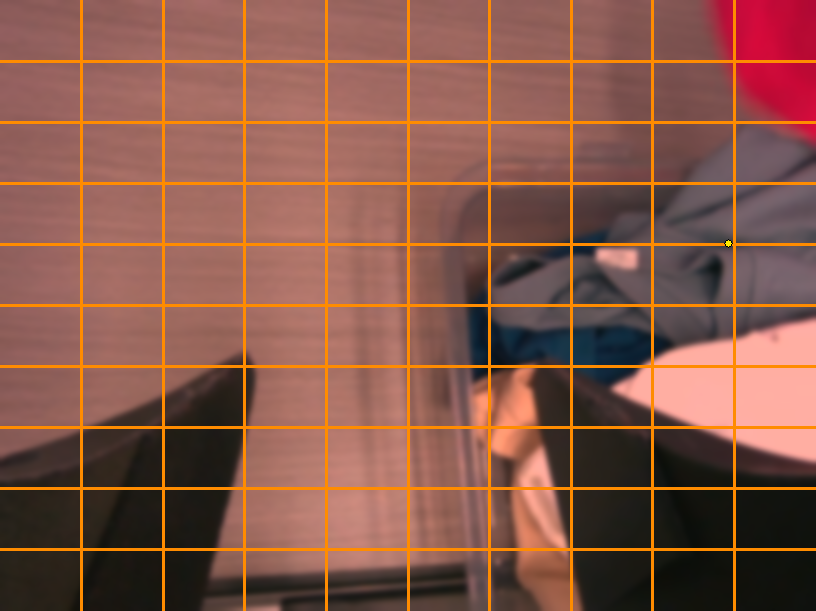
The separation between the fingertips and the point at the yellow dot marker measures 27.0 cm.
